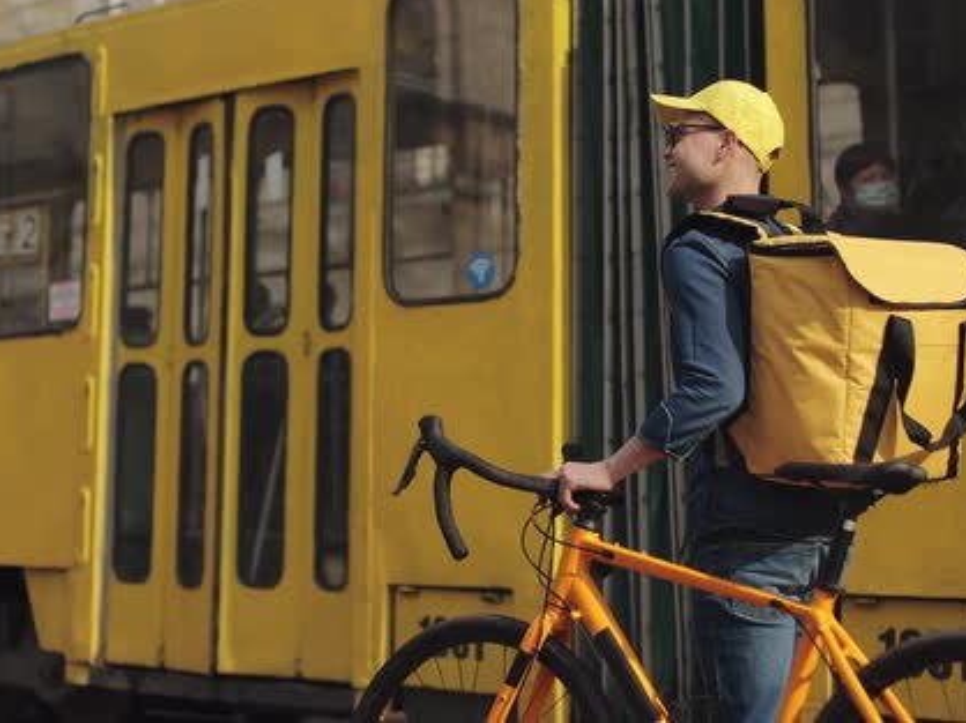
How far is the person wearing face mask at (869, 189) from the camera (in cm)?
512.5
